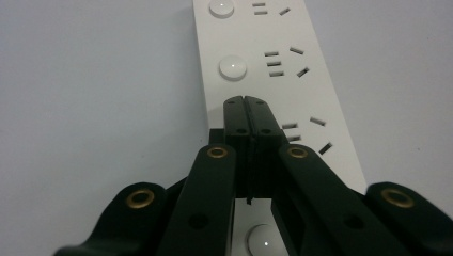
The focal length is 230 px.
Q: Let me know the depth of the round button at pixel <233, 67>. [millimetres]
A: roughly 122 millimetres
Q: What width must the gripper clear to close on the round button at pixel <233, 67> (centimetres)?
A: roughly 1.4 centimetres
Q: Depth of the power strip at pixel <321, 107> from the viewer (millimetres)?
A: roughly 118 millimetres
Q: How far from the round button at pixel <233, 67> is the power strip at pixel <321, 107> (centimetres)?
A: roughly 5.0 centimetres
